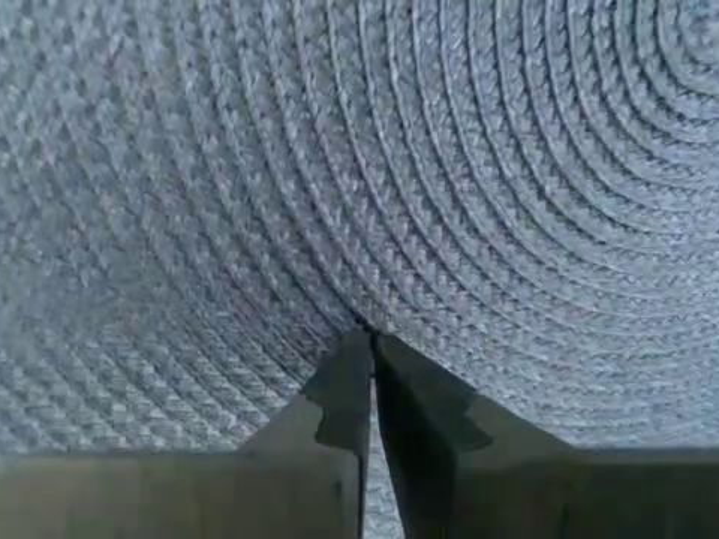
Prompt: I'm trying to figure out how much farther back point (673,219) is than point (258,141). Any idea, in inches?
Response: 1.3 inches

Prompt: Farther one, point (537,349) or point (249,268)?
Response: point (537,349)

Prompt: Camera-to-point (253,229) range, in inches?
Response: 3.8 inches

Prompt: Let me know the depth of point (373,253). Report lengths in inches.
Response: 4.1 inches

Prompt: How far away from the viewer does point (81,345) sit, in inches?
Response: 3.7 inches

